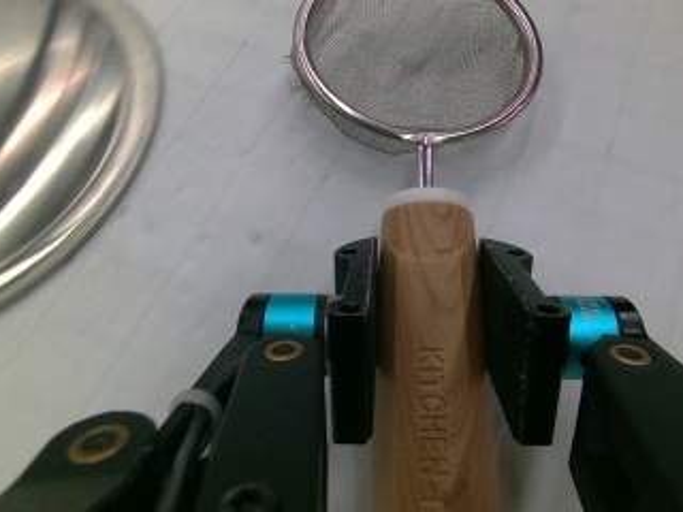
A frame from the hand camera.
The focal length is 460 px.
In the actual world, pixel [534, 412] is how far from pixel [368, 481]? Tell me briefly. Best guess: 1.7 inches.
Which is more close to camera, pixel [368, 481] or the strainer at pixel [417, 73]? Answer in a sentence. Pixel [368, 481] is nearer.
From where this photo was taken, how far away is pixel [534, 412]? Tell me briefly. About 2.7 inches.
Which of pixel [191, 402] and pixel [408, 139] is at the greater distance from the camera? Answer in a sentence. Pixel [408, 139] is the more distant one.
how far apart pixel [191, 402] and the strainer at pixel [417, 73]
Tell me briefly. Straight line: 4.2 inches.
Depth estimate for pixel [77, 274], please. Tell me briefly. Maybe 5.0 inches.
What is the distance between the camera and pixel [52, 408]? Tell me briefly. About 4.4 inches from the camera.
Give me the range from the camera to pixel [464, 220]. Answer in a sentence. Pixel [464, 220] sits about 3.6 inches away.
